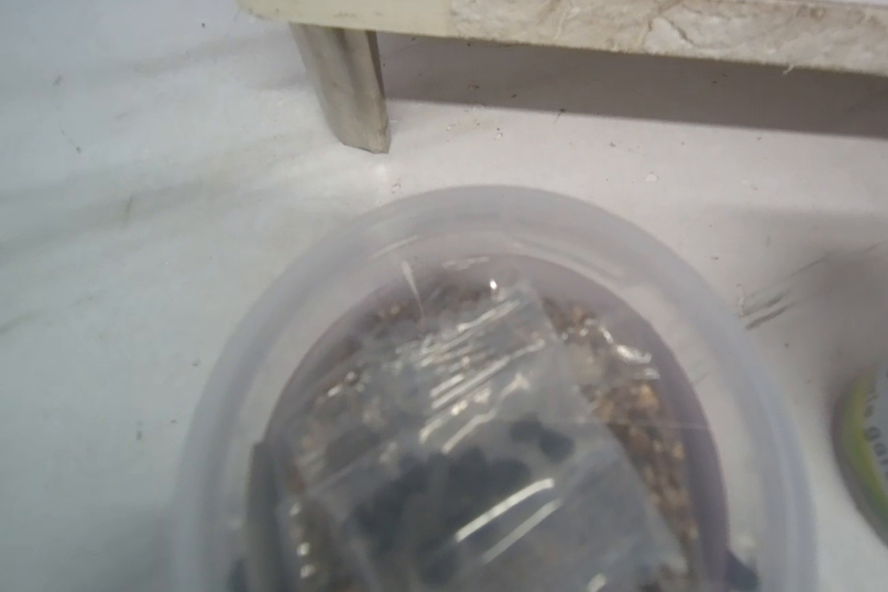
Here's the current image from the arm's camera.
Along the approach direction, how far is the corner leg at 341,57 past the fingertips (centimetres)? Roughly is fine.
About 8 cm.
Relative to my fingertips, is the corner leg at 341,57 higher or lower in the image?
The corner leg at 341,57 is higher in the image.
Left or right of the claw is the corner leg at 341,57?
It's left for the corner leg at 341,57.
